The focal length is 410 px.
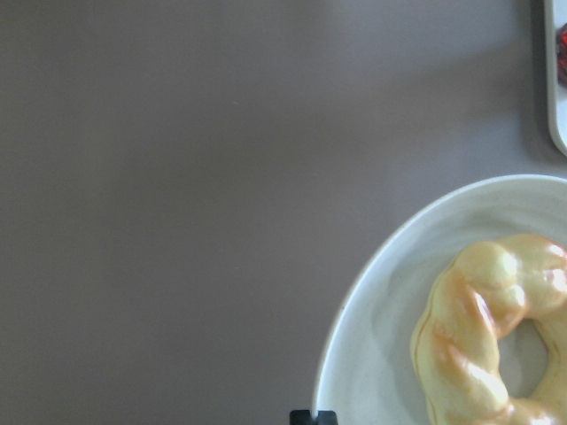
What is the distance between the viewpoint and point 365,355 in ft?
0.608

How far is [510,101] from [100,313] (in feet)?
1.222

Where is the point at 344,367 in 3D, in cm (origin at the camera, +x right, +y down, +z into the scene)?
(2.7, 6.7, 18.3)

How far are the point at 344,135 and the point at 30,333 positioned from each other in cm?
25.4

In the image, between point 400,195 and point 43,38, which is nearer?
point 43,38

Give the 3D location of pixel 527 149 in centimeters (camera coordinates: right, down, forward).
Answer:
(21.7, -5.8, 36.6)

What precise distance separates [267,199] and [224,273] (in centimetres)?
6.1

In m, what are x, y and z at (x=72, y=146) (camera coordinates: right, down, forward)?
(-0.139, -0.045, 0.270)

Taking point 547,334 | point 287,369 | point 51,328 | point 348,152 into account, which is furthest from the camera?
point 348,152

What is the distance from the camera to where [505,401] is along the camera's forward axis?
0.172 meters

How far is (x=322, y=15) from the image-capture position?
321mm

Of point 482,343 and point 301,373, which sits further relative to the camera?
point 301,373

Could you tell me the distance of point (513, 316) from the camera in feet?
0.586

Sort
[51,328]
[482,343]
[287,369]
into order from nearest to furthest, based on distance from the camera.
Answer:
[482,343] → [51,328] → [287,369]

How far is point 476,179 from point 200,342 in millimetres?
259

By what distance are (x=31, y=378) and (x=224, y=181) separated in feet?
0.576

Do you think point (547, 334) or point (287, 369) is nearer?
point (547, 334)

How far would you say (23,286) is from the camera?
25.8 centimetres

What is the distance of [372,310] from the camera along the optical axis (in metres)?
0.186

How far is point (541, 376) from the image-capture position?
197mm

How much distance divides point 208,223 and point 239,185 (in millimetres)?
35

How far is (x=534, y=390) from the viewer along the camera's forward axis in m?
0.196

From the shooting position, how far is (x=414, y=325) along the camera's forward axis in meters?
0.188
